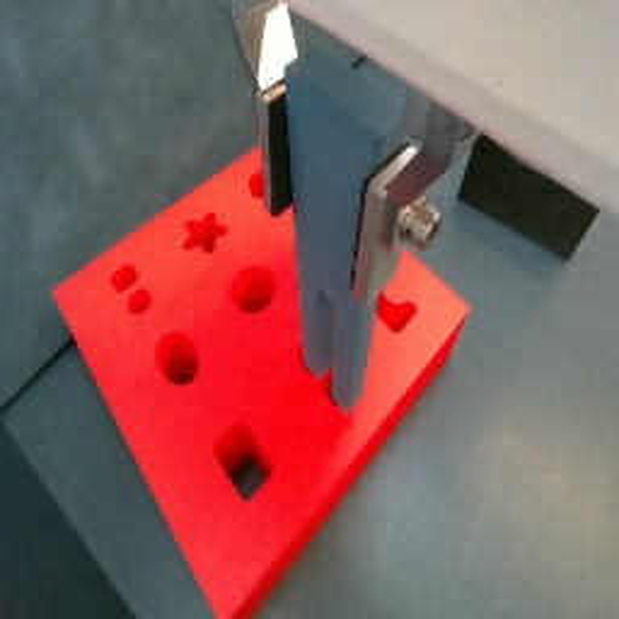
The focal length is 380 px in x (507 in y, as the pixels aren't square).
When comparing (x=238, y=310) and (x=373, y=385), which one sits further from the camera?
(x=238, y=310)

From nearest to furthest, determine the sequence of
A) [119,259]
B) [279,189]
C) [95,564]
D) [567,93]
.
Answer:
[567,93], [279,189], [95,564], [119,259]

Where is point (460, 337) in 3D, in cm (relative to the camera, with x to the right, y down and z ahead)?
(14.0, 1.7, 33.5)

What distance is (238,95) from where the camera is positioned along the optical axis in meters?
0.428

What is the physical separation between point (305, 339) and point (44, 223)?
0.252 m

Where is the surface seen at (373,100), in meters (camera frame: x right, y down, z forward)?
(0.021, -0.048, 0.113)

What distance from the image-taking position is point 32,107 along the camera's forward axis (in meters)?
0.313

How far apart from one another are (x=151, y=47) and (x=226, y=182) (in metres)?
0.133

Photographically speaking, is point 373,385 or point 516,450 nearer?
point 373,385

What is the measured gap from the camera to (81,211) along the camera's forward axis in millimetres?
334

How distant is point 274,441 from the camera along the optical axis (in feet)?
0.781

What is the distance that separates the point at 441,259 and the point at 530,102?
0.331 meters

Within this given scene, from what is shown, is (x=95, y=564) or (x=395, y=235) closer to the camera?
(x=395, y=235)

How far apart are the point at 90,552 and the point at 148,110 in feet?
0.968

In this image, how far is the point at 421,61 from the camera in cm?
7.3

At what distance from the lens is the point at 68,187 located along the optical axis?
328 mm

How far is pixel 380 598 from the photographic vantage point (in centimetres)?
24.2

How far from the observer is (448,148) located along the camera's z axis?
9.3 centimetres

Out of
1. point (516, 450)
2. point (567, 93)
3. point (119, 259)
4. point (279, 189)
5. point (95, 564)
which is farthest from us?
point (119, 259)

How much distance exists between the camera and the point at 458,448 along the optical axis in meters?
0.288

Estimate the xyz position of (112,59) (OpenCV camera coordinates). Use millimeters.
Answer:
(-178, -177, 350)

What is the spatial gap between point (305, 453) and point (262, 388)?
0.147 feet

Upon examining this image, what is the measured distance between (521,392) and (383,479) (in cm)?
13.2
